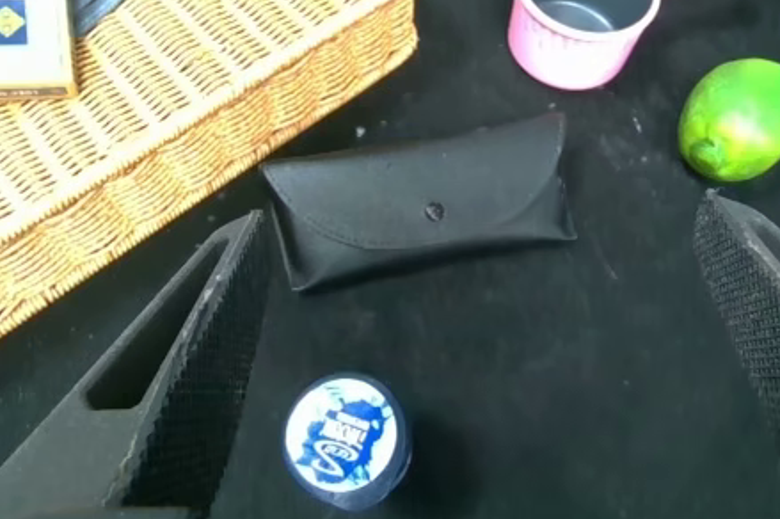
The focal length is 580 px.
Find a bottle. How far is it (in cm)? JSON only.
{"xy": [345, 441], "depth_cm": 21.1}
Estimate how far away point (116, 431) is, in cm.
6.9
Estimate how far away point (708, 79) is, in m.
0.332
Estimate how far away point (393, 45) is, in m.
0.359
